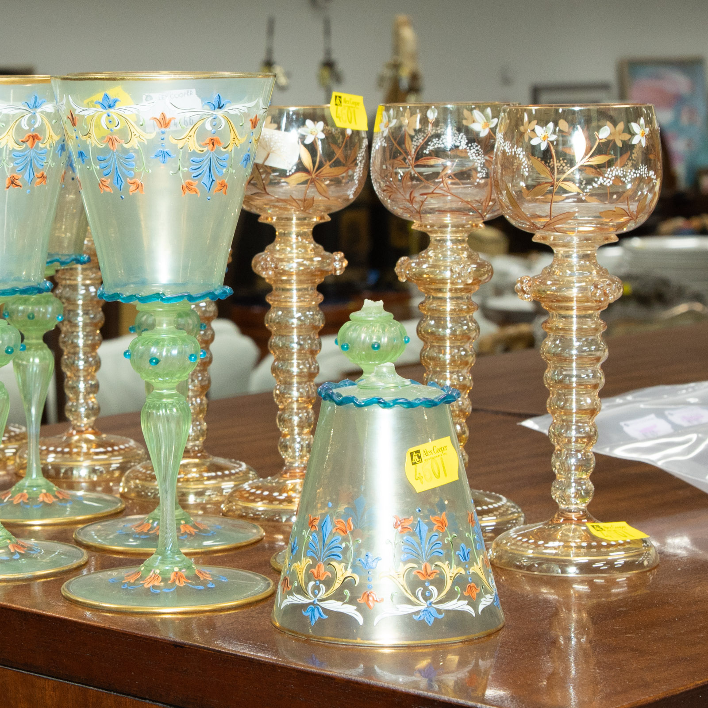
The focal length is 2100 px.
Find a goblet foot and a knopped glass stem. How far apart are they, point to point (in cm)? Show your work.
Goblet foot: pixel (168, 592), depth ≈ 83.3 cm
Knopped glass stem: pixel (166, 425), depth ≈ 84.3 cm
Offset in the image plane ≈ 6.6 cm
Depth offset = 84.3 − 83.3 = 1.0 cm
Total distance = √(offset in the image plane² + depth offset²) = √(6.6² + 1.0²) = 6.7 cm
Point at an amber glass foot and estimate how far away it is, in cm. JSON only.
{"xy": [570, 549], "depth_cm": 87.3}
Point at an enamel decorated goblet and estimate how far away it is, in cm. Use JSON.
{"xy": [164, 270], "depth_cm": 82.9}
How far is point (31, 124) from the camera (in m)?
0.86
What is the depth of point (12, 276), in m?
0.87
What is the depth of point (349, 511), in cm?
78.9
